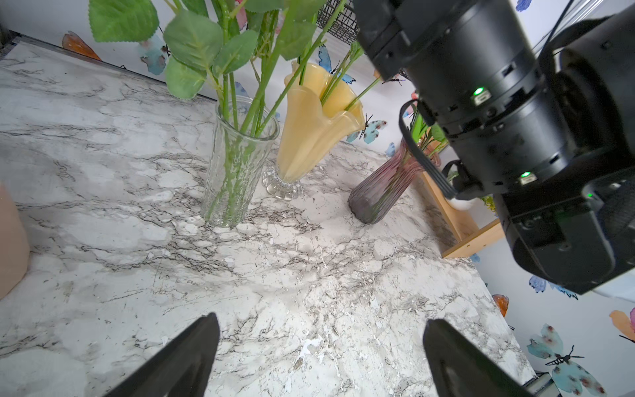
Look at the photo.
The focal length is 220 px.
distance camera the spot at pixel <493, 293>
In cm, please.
70.5
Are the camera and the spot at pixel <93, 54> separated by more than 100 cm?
no
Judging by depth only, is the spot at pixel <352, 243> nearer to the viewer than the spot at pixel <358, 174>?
yes
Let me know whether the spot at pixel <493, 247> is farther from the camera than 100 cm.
no
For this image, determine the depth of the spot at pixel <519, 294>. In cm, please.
65.3
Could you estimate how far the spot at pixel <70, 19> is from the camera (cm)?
41.0
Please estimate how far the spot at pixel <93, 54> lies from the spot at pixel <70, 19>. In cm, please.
5.5
